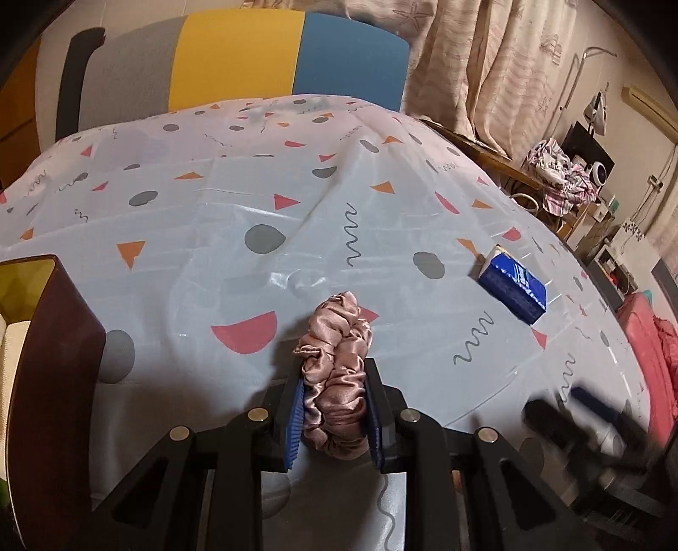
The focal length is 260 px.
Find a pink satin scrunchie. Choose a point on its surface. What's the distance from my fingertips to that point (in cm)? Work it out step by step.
Where the fingertips would meet: pixel (332, 363), depth ≈ 13.1 cm
Pink satin scrunchie: pixel (339, 326), depth ≈ 11.6 cm
Forward = object depth - fingertip depth = 11.6 - 13.1 = -1.5 cm
Right of the fingertips ≈ 0.3 cm
Down from the fingertips ≈ -2.1 cm
Distance = √(forward² + right² + down²) = √((-1.5)² + 0.3² + (-2.1)²) = 2.6 cm
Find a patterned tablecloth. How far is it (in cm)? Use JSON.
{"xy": [204, 220], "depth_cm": 17.6}
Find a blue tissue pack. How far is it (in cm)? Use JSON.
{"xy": [512, 288], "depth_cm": 19.1}
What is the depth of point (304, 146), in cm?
34.6
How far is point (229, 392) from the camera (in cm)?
10.6
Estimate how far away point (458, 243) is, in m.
0.238
